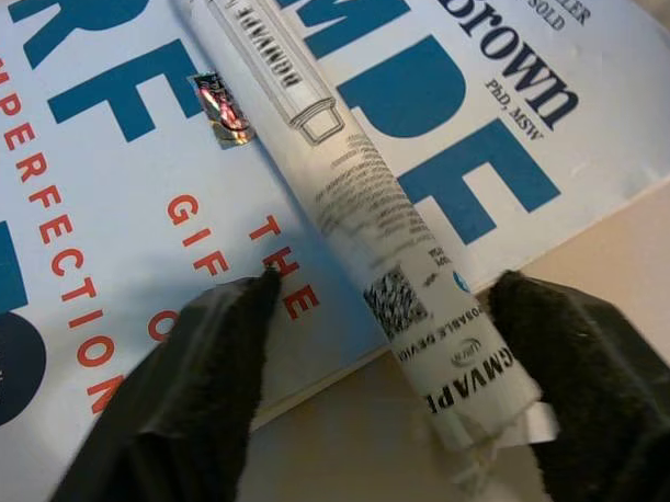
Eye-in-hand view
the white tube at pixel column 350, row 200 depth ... 4 inches
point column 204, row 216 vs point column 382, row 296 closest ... point column 382, row 296
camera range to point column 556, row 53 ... 5 inches
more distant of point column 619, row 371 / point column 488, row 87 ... point column 488, row 87
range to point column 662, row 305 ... 4 inches
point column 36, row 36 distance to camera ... 5 inches
